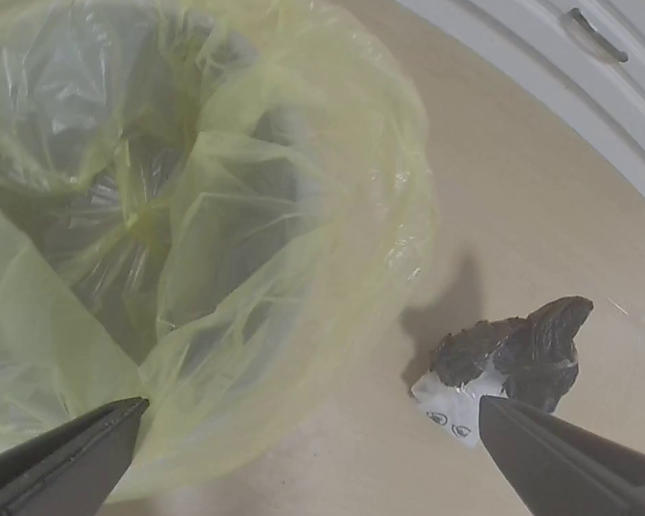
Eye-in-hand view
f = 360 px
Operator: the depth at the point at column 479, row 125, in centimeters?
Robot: Depth: 48.2 centimeters.
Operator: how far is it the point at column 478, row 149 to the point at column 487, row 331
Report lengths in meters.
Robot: 0.274 meters
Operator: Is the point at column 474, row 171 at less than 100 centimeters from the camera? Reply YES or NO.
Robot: YES
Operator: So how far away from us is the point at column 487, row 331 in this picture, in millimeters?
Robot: It's roughly 329 millimeters from the lens.
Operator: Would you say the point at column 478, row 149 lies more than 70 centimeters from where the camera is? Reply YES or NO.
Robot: NO
